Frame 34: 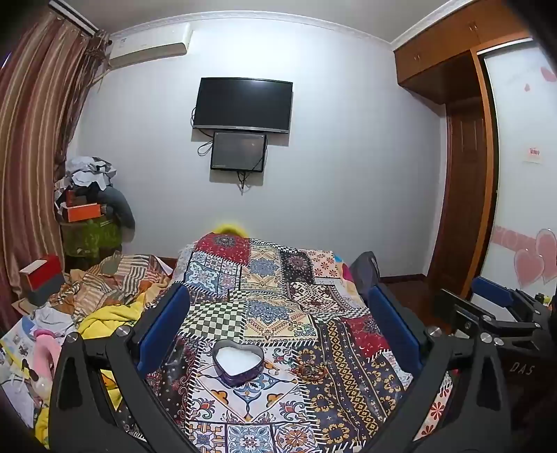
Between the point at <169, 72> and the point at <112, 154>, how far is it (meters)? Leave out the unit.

0.86

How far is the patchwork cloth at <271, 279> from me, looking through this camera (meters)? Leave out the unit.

0.83

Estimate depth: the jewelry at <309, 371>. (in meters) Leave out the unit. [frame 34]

0.36

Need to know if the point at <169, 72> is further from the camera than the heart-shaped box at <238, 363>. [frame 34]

yes

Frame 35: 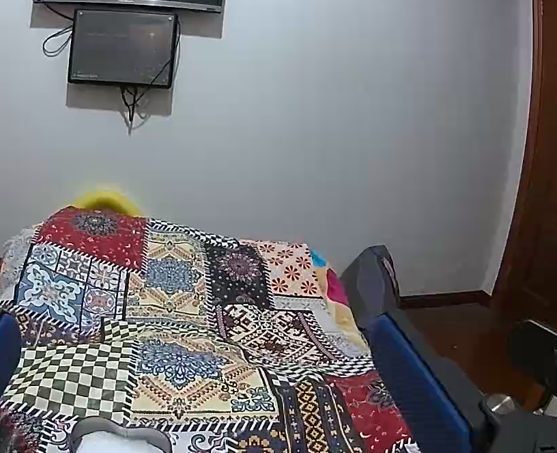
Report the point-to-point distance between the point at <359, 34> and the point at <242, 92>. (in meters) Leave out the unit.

0.58

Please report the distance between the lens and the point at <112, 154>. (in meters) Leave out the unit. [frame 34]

1.37

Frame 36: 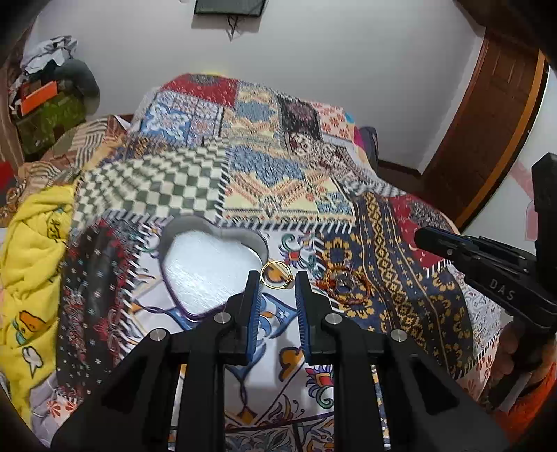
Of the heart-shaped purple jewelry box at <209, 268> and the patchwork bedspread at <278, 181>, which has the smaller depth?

heart-shaped purple jewelry box

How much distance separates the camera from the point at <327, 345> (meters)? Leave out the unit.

0.07

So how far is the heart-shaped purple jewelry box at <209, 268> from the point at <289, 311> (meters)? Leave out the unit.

0.08

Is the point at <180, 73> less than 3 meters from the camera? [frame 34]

yes

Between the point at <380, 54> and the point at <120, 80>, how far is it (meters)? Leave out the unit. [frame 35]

1.10

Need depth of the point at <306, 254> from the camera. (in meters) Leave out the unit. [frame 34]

1.05

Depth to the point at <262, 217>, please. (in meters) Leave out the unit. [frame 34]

1.67

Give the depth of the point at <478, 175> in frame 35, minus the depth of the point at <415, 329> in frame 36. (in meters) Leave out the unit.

1.87

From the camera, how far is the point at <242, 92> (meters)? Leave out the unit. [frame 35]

1.59

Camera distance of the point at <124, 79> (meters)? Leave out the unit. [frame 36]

0.88

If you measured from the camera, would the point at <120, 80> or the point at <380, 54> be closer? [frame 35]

point at <120, 80>

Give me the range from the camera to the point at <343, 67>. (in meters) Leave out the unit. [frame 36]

1.12

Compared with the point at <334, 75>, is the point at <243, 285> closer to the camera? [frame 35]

yes

